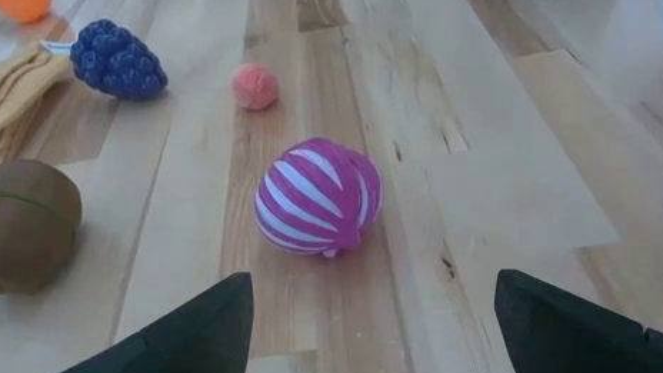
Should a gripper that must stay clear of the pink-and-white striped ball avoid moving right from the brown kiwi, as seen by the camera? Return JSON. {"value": "yes"}
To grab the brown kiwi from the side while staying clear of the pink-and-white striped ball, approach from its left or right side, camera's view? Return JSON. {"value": "left"}
